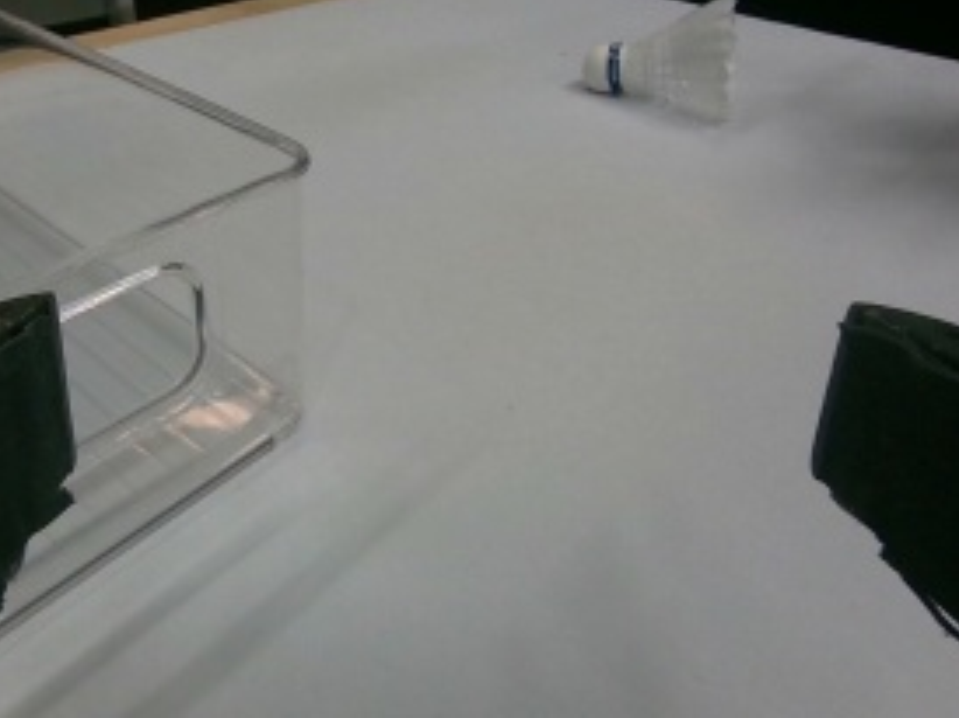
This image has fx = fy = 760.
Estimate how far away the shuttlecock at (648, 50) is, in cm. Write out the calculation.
Physical size ~ 7.0 cm
Edge pixels: (595, 45), (731, 59)
Size in pixels = sqrt((731 - 595)**2 + (59 - 45)**2) = 137 px
Distance from the camera = focal length * physical size / size in pixels = 760 * 7.0 / 137 = 38.8 cm
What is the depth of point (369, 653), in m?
0.157
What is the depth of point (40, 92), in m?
0.245
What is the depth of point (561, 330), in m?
0.247
